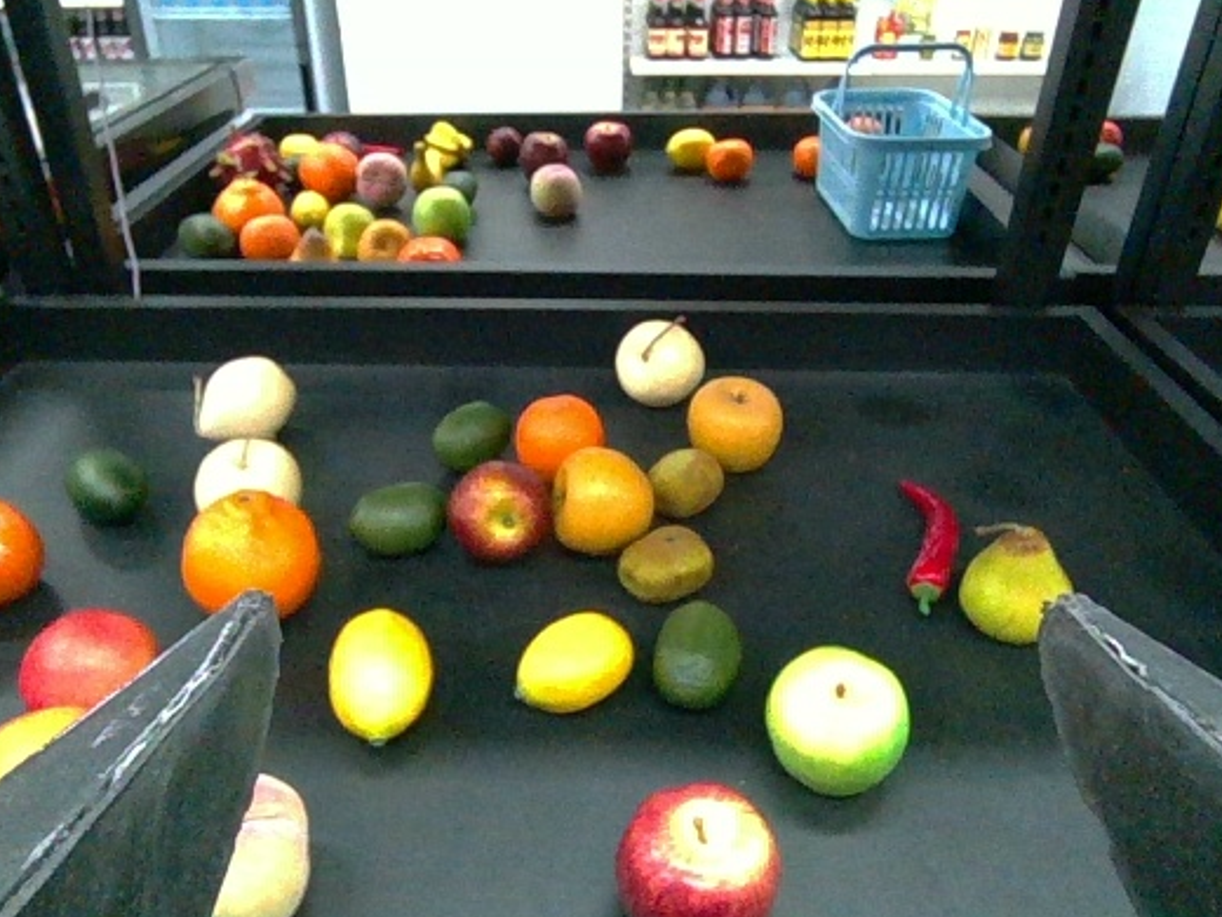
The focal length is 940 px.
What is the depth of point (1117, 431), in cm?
89.5
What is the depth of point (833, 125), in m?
1.421
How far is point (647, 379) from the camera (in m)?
0.931
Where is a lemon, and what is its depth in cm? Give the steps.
Position in the image: (579, 659)
Edges: (531, 707), (617, 620)
Span in the image = √((617 - 531)² + (707 - 620)²) = 122 px
Actual span ≈ 8.0 cm
Depth = focal length × actual span / span in the image = 940 × 8.0 / 122 = 61.6 cm
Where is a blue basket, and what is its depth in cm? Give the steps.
Position in the image: (896, 182)
Edges: (822, 144), (991, 139)
Span in the image = √((991 - 822)² + (144 - 139)²) = 169 px
Actual span ≈ 25.2 cm
Depth = focal length × actual span / span in the image = 940 × 25.2 / 169 = 140.2 cm
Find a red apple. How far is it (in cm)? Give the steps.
Position in the image: (699, 852)
Edges: (616, 871), (779, 871)
Span in the image = 779 - 616 = 163 px
Actual span ≈ 8.0 cm
Depth = focal length × actual span / span in the image = 940 × 8.0 / 163 = 46.1 cm
